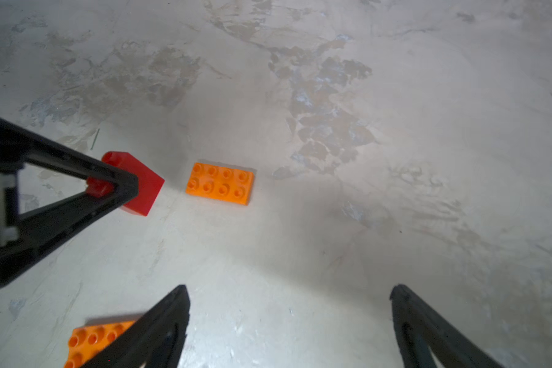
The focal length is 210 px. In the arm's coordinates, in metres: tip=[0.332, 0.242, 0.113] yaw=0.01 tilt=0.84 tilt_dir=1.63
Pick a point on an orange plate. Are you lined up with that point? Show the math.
Orange plate: at (213, 182)
Spot straight below the gripper: (297, 285)
Error right in the image ~ -0.085 m
Error up in the image ~ 0.090 m
Image right, in the arm's axes = (cos(yaw), sin(yaw)) = (cos(0.01), sin(0.01)) = (1.000, 0.010)
Image up, in the arm's axes = (-sin(yaw), cos(yaw)) = (-0.010, 1.000)
Move = error right * image right + error up * image up = -0.085 * (1.000, 0.010) + 0.090 * (-0.010, 1.000) = (-0.086, 0.089) m
Goal = tip + move = (0.332, 0.242) + (-0.086, 0.089) = (0.246, 0.331) m
Length of the move = sqrt((-0.086)**2 + 0.089**2) = 0.124 m
Lined up (within 0.02 m)? 0.124 >= 0.02, so no
